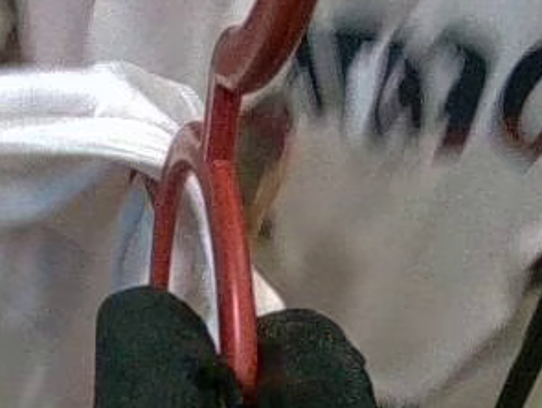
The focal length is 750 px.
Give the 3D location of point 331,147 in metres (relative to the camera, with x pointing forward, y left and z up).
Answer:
(0.673, -0.051, 0.048)

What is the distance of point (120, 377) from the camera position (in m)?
0.072

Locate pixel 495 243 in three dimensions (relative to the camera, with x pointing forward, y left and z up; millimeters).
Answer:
(604, -172, -32)

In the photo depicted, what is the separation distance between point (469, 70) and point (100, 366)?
536 mm

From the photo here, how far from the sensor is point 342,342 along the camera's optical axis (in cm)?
8.2

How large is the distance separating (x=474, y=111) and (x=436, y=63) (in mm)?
46

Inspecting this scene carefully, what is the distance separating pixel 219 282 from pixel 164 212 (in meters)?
0.039

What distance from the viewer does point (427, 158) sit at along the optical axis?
61.9cm

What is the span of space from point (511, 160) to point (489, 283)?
107 millimetres

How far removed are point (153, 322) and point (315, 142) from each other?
2.021 feet

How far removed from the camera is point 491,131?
0.583 m

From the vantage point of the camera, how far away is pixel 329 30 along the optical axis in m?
0.627

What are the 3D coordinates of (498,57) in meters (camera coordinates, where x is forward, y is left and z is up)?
(0.561, -0.158, 0.102)

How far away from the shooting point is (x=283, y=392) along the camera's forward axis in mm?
72

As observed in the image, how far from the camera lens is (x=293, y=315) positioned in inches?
3.41

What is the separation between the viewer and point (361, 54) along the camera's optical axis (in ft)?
2.039

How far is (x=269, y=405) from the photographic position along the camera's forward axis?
7.1cm
